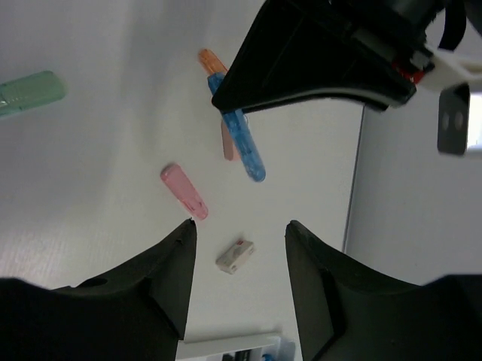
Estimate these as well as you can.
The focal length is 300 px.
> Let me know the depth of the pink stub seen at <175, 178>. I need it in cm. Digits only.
36.7
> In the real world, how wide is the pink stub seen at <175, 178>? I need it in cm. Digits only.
2.4
